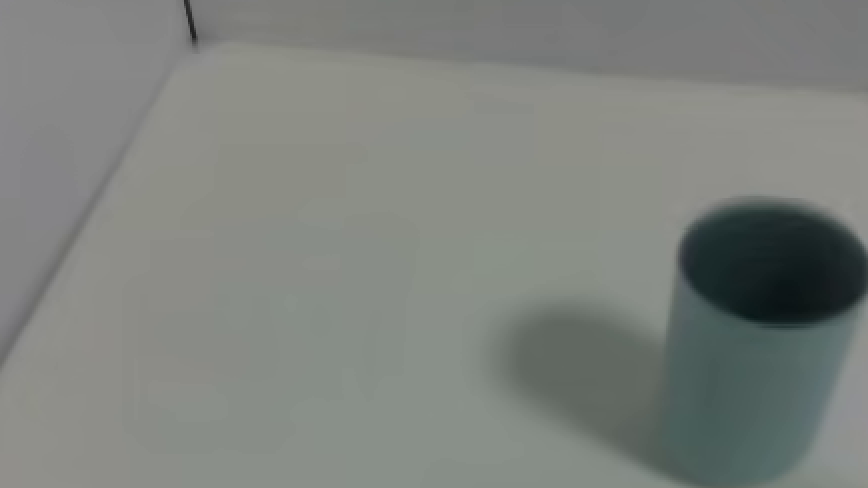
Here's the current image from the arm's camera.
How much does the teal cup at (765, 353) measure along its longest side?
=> It measures roughly 0.113 m.
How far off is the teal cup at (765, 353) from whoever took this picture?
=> About 0.433 m from the camera.
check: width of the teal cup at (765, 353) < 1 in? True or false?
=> False
